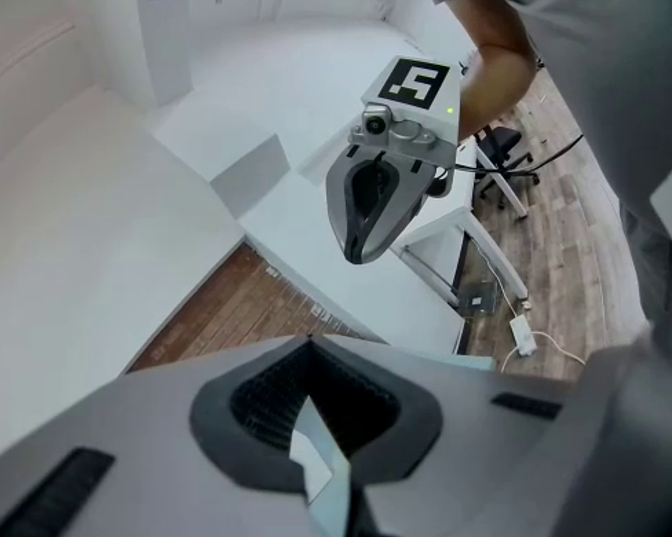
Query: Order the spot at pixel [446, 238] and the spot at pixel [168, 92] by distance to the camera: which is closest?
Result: The spot at pixel [168, 92] is in front.
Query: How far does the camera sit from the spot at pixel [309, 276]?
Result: I'd say 90.7 centimeters.
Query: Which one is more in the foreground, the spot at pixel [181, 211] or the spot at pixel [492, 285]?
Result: The nearer one is the spot at pixel [181, 211].
